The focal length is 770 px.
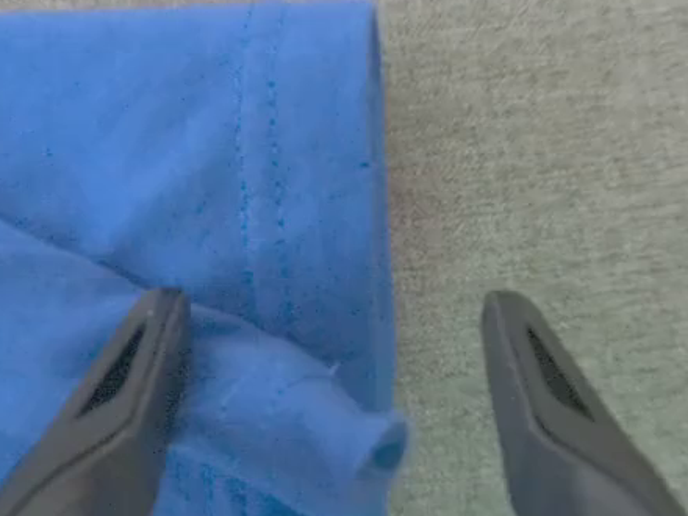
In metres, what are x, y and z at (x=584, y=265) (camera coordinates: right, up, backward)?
(0.037, -0.001, -0.122)

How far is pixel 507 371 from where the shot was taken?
9.4 cm

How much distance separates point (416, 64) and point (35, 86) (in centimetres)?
5.9

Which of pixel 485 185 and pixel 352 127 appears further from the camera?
pixel 485 185

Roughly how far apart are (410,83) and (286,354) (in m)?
0.050

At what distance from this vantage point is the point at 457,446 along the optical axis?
12.0 centimetres

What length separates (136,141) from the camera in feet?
0.350

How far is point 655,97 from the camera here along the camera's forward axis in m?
0.123

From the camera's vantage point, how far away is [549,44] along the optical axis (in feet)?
0.408

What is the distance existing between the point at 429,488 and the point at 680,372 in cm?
4.3

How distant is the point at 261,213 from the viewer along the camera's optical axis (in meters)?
0.103

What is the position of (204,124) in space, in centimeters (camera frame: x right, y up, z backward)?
(-1.9, 1.8, -10.4)

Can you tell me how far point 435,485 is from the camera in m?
0.120

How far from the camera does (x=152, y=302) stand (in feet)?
0.328

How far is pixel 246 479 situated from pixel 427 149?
5.7 cm

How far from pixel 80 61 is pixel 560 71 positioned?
0.074 metres

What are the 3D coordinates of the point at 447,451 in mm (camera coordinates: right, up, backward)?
(16, -29, -120)

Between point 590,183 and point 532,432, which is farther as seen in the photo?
point 590,183

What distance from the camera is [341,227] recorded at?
0.335 ft

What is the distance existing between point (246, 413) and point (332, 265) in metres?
0.022

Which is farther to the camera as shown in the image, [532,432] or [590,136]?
[590,136]
